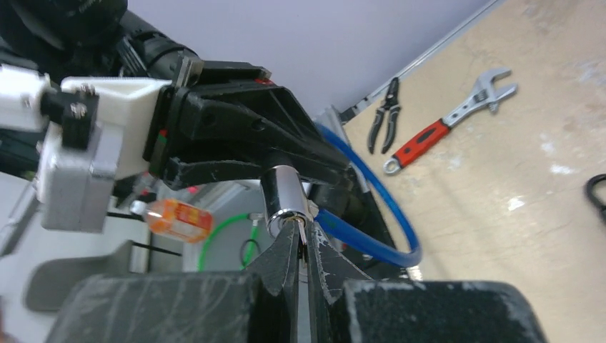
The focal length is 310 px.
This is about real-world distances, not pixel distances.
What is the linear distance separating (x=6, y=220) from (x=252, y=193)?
235.6 centimetres

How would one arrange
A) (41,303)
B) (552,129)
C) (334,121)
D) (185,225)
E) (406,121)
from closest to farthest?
(552,129), (406,121), (334,121), (185,225), (41,303)

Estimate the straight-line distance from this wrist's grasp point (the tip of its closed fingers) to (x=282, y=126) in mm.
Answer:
96

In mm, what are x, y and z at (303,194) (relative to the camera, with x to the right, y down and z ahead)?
(-3, 10, 169)

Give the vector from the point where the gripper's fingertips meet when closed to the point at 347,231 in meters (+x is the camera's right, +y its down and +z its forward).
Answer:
(0.027, 0.011, 0.055)

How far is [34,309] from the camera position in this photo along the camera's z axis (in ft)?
6.326

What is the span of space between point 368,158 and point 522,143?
0.260 meters

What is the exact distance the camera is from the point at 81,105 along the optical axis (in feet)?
0.394

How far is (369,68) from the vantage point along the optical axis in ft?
2.273

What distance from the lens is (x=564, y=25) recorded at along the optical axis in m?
0.475

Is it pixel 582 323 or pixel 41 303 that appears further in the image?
pixel 41 303

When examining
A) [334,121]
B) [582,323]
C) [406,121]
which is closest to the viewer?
[582,323]

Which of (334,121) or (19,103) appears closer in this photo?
(19,103)

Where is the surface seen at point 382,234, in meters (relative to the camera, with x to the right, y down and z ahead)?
(0.127, 0.101, 0.531)

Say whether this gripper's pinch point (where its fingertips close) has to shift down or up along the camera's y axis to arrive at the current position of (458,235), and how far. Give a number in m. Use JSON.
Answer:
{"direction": "down", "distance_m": 0.062}

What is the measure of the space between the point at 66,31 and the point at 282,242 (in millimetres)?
174

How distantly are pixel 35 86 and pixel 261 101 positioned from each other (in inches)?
4.88

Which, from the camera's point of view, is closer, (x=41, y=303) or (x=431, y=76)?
(x=431, y=76)

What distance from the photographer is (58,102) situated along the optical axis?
0.117 m

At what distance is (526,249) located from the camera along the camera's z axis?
395mm

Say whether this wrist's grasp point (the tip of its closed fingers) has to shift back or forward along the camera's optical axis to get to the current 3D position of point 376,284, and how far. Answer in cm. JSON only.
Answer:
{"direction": "back", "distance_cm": 11.5}

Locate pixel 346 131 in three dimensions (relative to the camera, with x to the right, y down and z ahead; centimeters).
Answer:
(8.3, -9.9, 69.3)

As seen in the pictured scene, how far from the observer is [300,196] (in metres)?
0.163

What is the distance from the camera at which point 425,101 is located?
58.6 cm

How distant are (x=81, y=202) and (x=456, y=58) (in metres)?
0.629

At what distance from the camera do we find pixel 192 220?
0.806m

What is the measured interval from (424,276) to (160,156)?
0.419 metres
